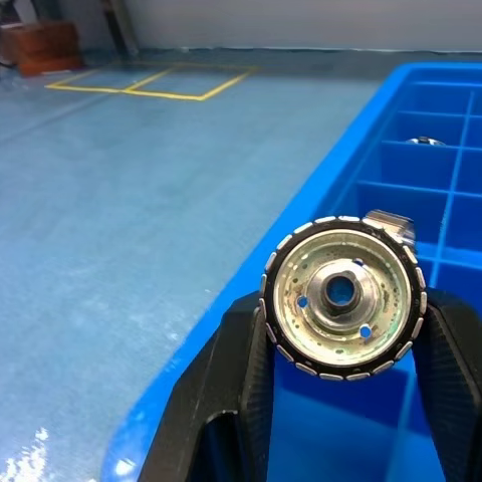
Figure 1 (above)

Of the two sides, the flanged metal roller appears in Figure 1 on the right.
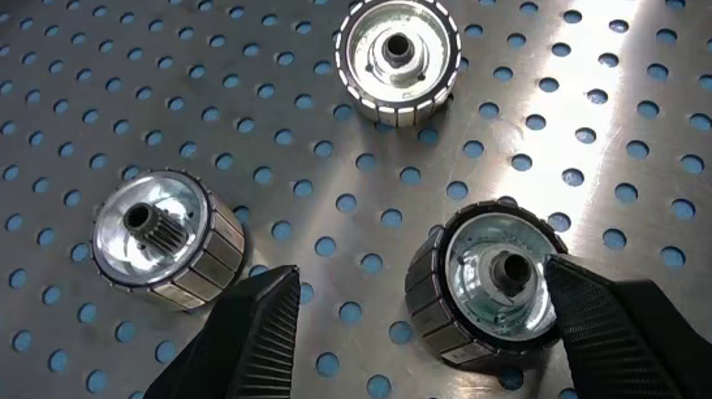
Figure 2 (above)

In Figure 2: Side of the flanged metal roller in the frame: left.
